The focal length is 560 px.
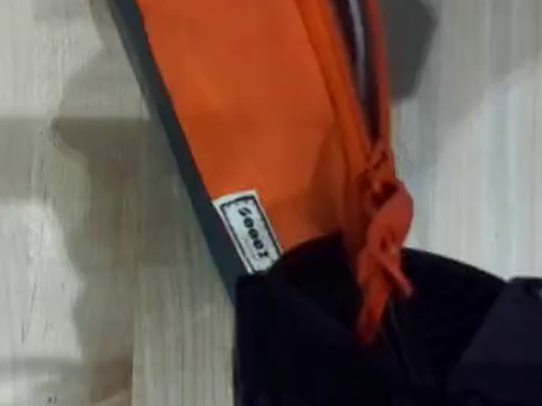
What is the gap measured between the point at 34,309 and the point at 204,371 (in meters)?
0.082

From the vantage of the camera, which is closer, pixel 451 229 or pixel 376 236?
pixel 376 236

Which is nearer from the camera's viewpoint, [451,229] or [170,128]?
[170,128]

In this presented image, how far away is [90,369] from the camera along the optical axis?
0.790ft

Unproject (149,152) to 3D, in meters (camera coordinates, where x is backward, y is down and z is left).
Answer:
(-0.255, -0.023, 0.056)

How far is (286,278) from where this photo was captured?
0.168m

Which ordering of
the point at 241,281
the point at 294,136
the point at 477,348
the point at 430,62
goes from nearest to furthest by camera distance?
the point at 477,348 < the point at 241,281 < the point at 294,136 < the point at 430,62

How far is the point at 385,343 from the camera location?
0.484ft

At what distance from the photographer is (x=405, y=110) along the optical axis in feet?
1.005

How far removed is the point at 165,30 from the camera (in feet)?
0.673

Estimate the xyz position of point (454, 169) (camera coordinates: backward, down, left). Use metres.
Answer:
(-0.316, -0.018, -0.099)

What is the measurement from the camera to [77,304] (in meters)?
0.240

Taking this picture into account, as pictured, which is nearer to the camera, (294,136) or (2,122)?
(294,136)

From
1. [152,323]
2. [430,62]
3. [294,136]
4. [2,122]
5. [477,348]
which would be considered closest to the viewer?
[477,348]

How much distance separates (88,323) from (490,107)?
0.243 metres

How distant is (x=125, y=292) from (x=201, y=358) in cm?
4.8

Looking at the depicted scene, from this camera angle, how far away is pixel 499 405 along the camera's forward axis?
126mm

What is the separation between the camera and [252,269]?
20.7cm

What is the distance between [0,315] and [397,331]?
167mm

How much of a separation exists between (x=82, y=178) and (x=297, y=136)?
0.343ft

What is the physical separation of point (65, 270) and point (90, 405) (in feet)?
0.199

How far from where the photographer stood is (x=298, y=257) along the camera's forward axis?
0.575 feet

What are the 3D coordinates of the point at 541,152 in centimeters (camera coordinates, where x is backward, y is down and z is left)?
(-33.9, -2.9, -15.4)
